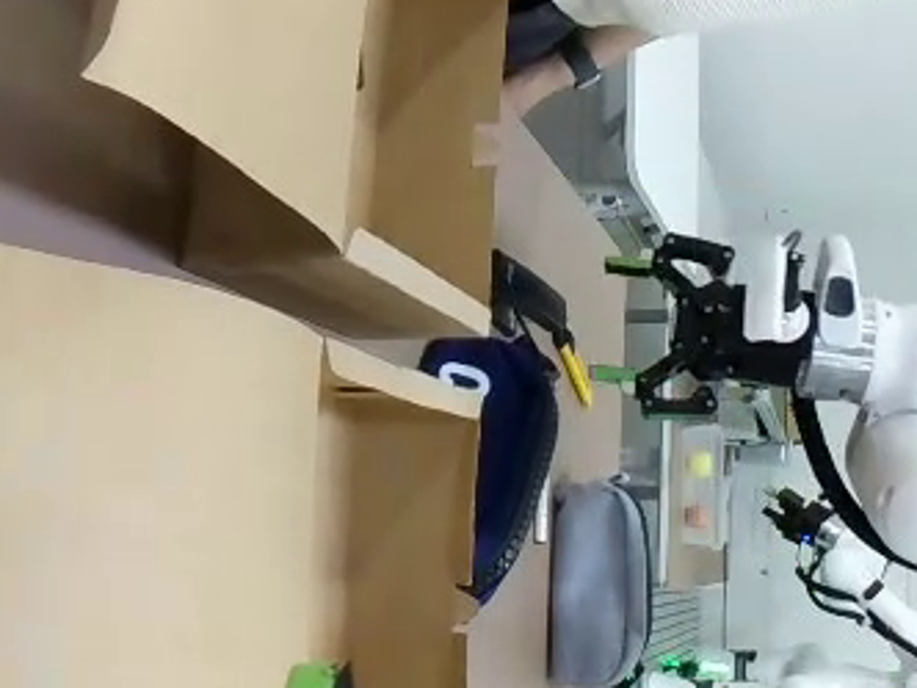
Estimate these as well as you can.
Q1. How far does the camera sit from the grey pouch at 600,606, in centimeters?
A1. Roughly 99.2 cm

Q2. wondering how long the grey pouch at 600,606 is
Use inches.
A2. Roughly 8.2 in

